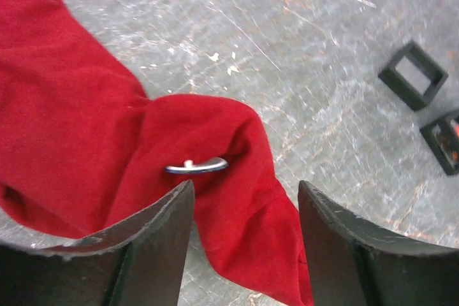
Operator: The garment seen at column 79, row 141 stays where it is. Does the black square box seen at column 417, row 100 need to be moved left or right to reach it?
Robot: Left.
Operator: would the black square box seen at column 417, row 100 travel farther from the camera or closer to it on its way to the garment seen at column 79, row 141?
Robot: Closer.
